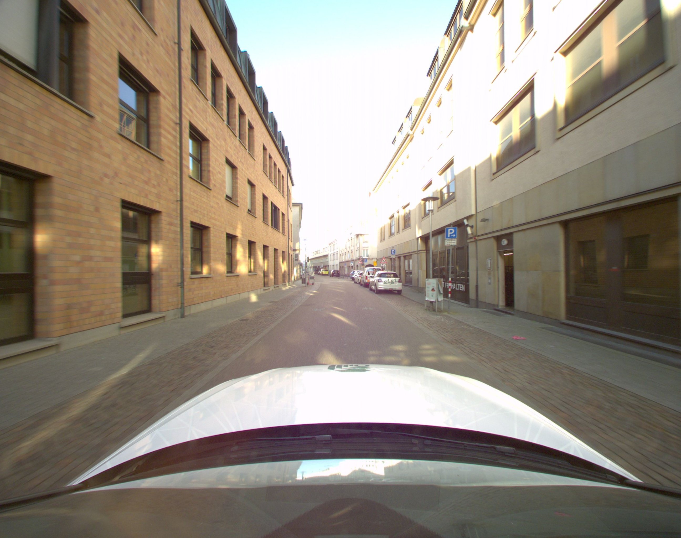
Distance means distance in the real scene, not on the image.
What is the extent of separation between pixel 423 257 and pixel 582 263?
1229cm

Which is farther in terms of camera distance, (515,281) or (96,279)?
(515,281)

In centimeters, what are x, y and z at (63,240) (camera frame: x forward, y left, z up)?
(517, 571, 54)

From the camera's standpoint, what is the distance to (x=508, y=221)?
344 inches

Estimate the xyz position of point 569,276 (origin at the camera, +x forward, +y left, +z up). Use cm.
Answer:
(673, -592, -24)

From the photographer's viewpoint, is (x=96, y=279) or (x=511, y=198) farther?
(x=511, y=198)

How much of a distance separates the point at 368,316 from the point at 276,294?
34.5ft

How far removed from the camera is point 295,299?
14443 mm

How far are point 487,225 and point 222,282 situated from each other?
38.9 feet

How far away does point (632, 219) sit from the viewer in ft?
17.5

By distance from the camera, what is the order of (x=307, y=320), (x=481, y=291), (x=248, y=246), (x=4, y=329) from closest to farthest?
(x=4, y=329)
(x=307, y=320)
(x=481, y=291)
(x=248, y=246)

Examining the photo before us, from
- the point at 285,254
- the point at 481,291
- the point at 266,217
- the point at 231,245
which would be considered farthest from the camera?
the point at 285,254

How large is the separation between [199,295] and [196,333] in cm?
383

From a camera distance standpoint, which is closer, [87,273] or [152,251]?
[87,273]

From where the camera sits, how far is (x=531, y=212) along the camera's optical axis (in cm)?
764

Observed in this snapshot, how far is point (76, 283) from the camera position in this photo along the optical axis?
5415 millimetres

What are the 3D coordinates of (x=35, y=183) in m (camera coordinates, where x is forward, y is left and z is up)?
(4.95, 6.01, 1.61)

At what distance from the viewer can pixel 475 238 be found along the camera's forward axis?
1091 cm

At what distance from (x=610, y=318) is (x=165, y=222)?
1207cm

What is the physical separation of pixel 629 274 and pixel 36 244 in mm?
12075

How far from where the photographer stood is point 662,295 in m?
4.82

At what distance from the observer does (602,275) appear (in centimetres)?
583

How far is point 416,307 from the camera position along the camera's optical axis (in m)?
10.6
